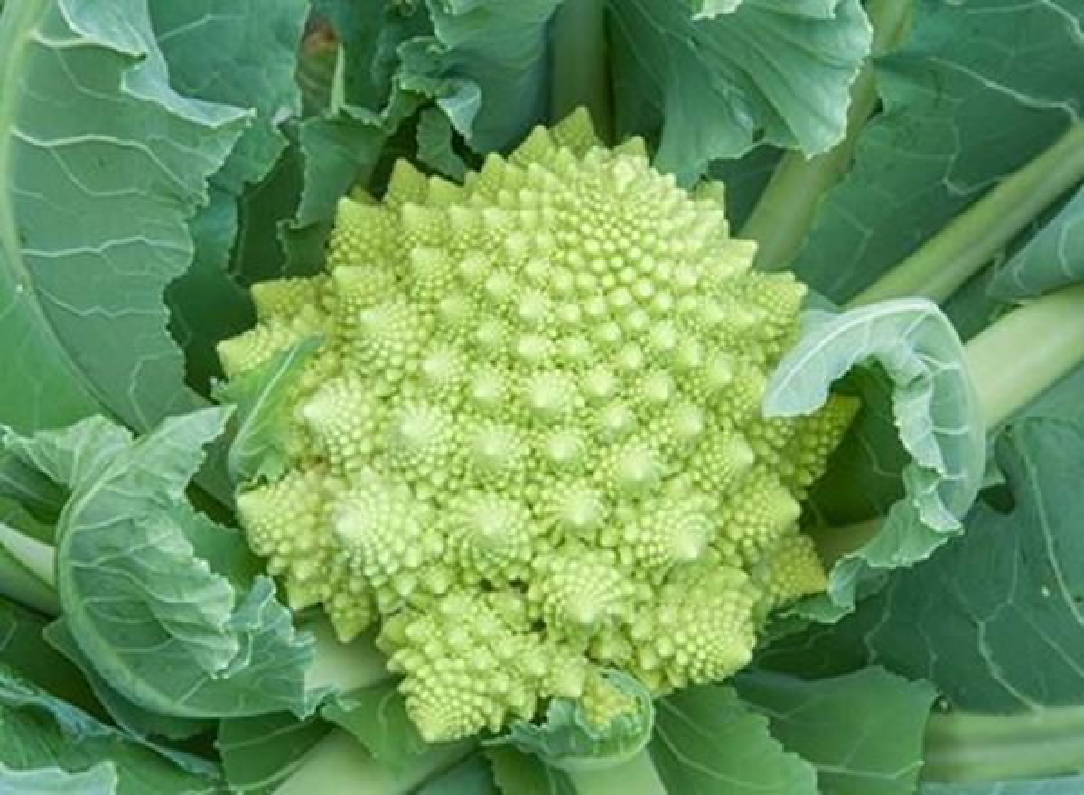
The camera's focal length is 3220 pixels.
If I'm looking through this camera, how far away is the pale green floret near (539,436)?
Approx. 840 millimeters
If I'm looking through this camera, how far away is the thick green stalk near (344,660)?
Approx. 865 millimeters
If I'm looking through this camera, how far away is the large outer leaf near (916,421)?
Approx. 805 millimeters
